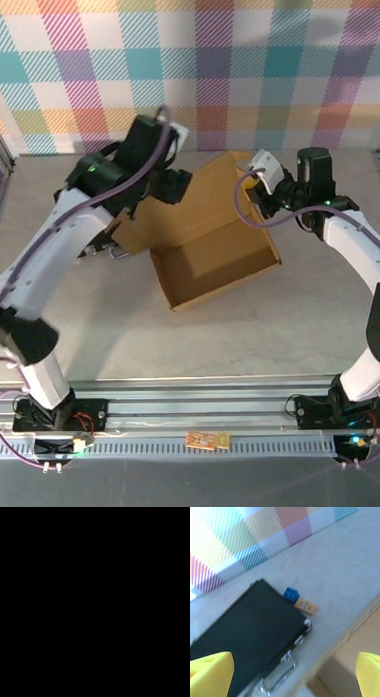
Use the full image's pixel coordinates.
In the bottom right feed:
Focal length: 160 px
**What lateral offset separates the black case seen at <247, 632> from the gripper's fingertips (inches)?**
Left by 4.5 in

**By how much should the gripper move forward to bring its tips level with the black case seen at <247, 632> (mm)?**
257 mm

